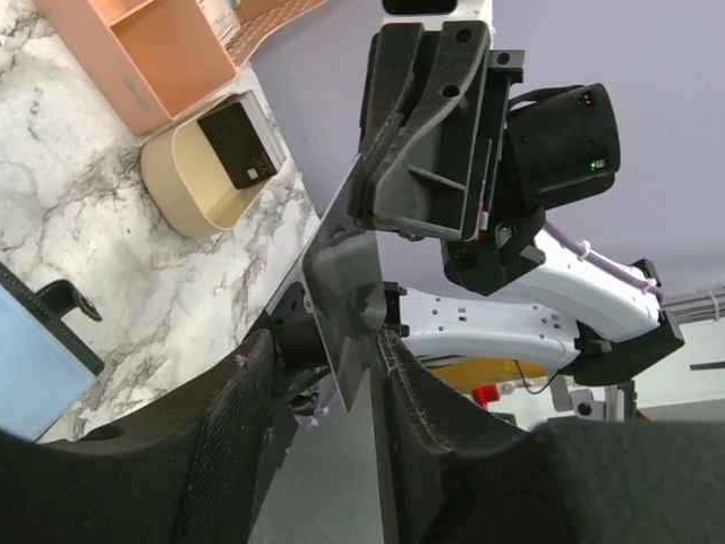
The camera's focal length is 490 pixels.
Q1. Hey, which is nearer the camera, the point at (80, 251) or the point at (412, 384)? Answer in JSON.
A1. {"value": "point at (412, 384)"}

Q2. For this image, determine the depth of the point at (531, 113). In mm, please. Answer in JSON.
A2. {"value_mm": 302}

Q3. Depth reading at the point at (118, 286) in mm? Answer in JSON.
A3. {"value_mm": 370}

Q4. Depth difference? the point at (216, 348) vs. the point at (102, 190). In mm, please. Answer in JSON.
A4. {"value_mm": 88}

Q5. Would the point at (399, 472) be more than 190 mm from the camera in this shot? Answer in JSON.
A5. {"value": false}

